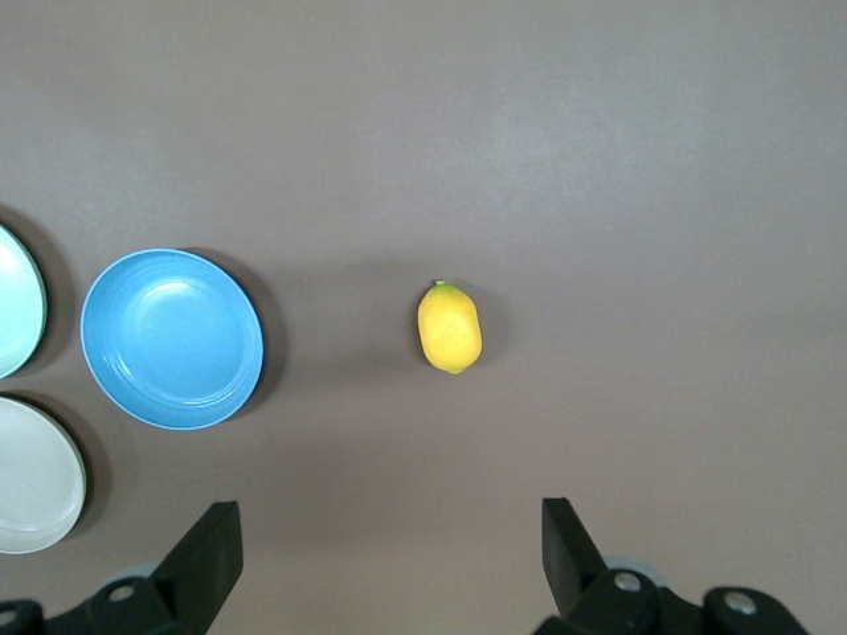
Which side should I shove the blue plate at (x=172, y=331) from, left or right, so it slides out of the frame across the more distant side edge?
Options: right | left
left

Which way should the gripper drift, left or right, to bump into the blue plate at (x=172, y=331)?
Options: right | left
left

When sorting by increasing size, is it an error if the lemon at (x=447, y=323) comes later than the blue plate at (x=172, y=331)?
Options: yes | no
yes

